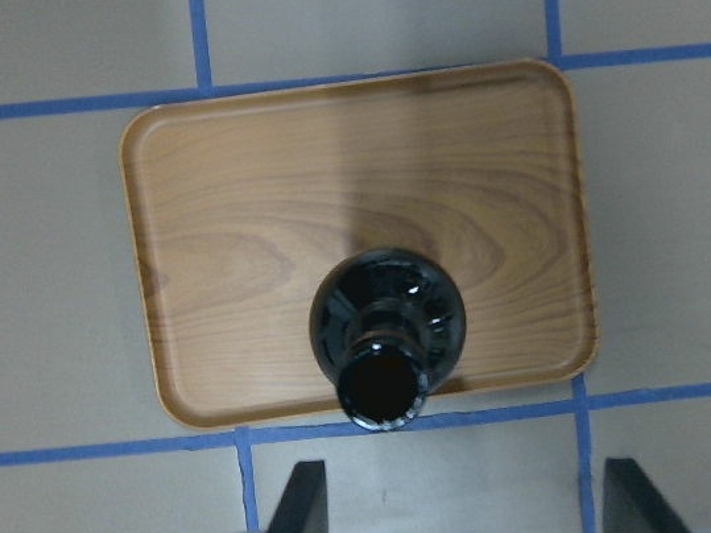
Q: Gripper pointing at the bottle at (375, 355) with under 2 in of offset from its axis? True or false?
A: True
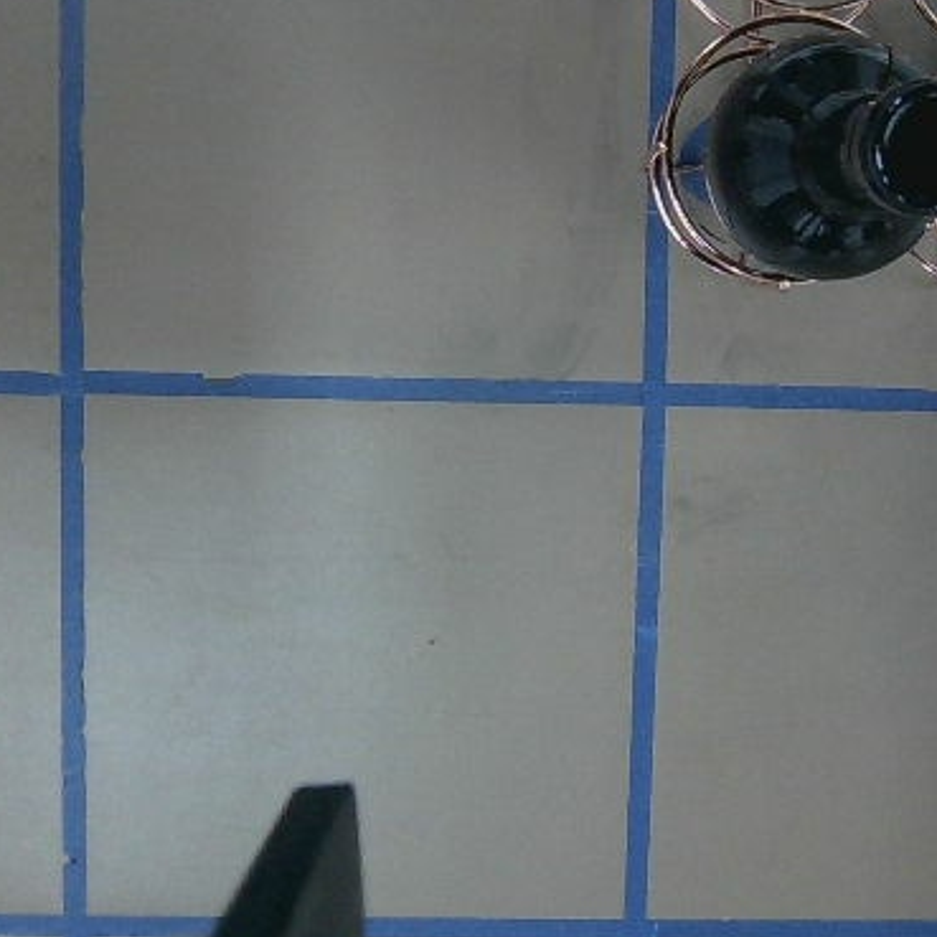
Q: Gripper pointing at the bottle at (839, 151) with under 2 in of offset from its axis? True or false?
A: False
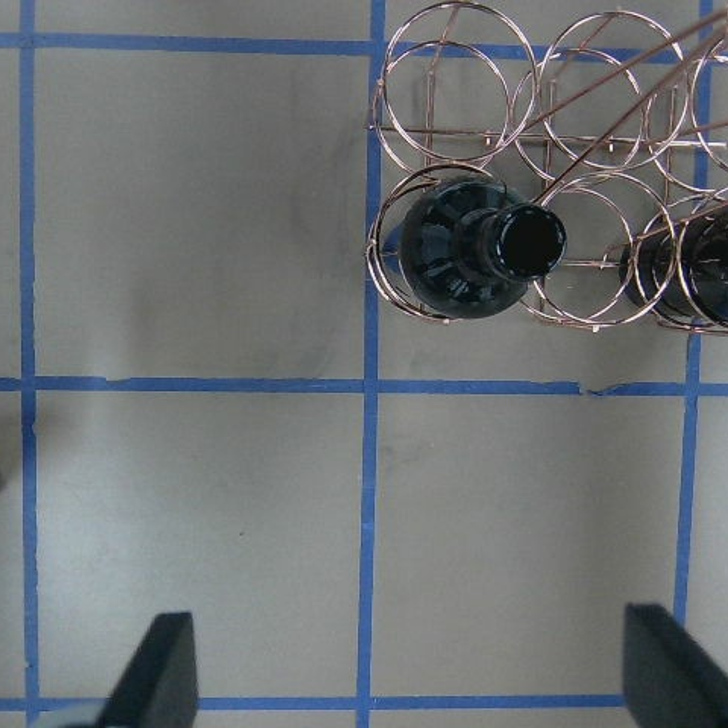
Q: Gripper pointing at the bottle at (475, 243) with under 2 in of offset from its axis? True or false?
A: False
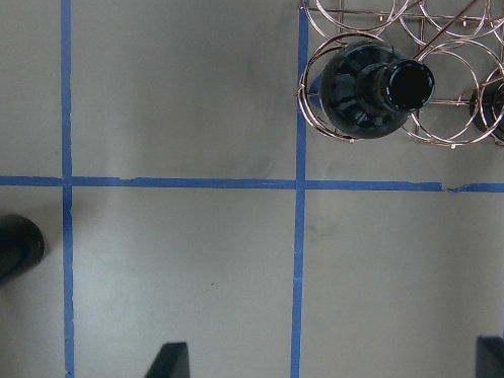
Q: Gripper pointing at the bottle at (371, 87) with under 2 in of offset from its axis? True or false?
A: False
